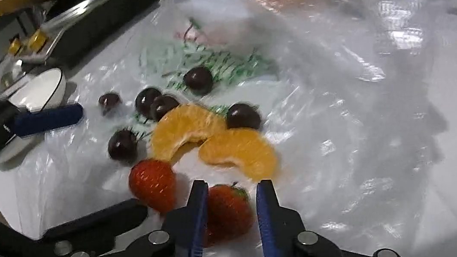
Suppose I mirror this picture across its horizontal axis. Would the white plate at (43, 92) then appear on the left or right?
left
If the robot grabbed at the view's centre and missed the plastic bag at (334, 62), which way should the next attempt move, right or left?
right
